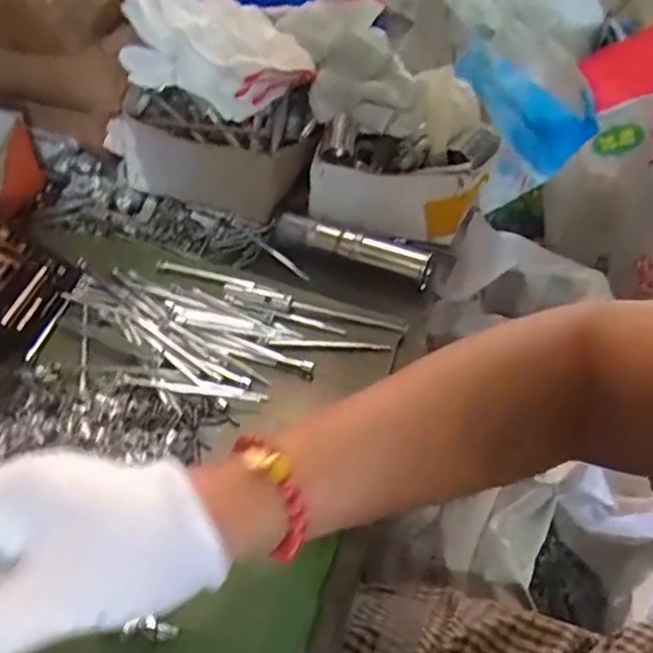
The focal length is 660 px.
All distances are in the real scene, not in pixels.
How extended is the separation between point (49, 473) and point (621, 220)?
1.01 meters

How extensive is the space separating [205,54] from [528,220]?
721mm

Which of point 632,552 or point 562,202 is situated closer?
point 632,552

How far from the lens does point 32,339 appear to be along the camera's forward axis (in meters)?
0.43

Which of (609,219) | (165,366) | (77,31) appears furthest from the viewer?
(609,219)

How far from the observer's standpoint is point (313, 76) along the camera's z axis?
511 mm

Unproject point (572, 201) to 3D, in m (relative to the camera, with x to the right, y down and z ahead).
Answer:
(0.399, -0.203, 1.070)

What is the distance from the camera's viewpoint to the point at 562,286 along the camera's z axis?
95.9 centimetres

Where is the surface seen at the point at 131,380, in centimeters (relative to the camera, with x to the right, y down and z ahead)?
(-12.1, 3.3, 40.9)

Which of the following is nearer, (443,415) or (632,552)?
(443,415)

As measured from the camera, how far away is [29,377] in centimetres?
41.4

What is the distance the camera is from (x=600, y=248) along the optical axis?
3.556 ft

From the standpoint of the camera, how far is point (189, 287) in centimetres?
47.2

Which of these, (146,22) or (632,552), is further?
(632,552)

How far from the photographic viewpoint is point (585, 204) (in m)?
1.06

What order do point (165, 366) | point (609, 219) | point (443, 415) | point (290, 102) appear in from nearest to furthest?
point (443, 415)
point (165, 366)
point (290, 102)
point (609, 219)

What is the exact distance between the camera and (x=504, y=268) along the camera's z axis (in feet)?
3.08

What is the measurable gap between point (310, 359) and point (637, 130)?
0.81 m

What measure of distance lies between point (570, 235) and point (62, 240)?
0.84 metres

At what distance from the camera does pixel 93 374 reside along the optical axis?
1.365 ft

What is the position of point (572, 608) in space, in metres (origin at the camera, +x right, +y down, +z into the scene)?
(0.317, 0.362, 0.850)

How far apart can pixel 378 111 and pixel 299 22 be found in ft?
0.32
